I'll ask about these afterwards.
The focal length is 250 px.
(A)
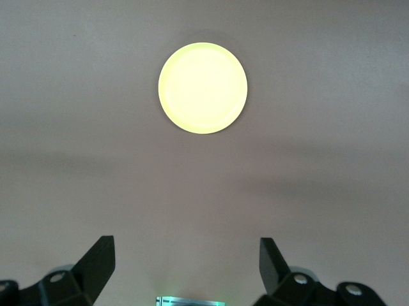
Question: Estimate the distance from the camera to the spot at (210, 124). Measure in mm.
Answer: 542 mm or so.

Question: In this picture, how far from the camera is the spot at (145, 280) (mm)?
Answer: The depth is 666 mm.

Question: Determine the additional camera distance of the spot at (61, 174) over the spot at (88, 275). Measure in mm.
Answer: About 469 mm.

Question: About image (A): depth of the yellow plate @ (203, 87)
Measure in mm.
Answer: That's 522 mm.

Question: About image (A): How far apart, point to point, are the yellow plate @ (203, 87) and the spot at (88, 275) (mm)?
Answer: Around 454 mm, point to point.

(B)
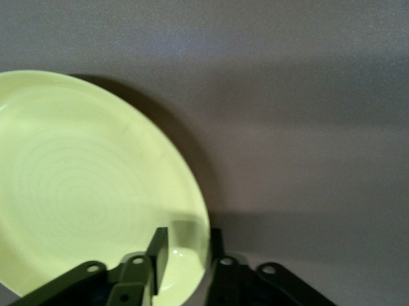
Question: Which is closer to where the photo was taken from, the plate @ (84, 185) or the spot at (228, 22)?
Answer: That would be the spot at (228, 22).

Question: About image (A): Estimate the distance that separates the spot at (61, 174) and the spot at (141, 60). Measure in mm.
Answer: About 331 mm apart.

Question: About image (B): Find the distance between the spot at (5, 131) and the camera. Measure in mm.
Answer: It's about 152 mm away.

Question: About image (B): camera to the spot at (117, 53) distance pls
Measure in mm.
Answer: It's roughly 129 mm from the lens.

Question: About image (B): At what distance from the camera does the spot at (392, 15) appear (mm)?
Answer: Roughly 105 mm from the viewpoint.

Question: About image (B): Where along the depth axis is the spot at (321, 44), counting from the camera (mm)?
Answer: It's roughly 112 mm from the lens.

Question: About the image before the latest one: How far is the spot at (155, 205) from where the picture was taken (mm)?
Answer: That's 603 mm.

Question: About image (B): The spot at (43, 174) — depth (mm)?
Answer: Approximately 159 mm.

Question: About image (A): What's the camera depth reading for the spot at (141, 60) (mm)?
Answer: Approximately 512 mm.

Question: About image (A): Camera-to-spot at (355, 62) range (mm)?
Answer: 505 mm from the camera.

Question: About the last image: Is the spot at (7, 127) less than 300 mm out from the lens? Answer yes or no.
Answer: Yes.

